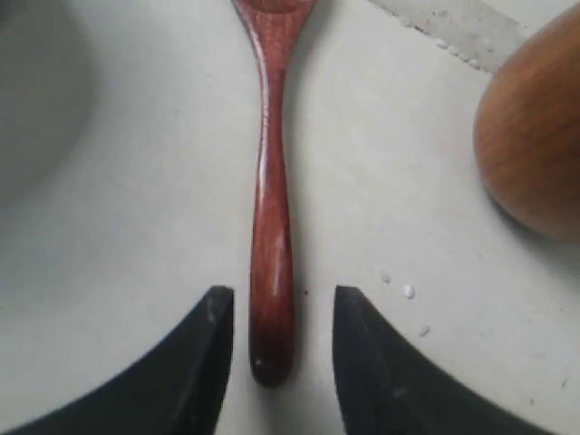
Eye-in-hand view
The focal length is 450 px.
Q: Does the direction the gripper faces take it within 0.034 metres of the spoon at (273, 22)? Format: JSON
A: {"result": false}
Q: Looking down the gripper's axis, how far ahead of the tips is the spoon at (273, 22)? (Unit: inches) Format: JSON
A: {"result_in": 3.1}
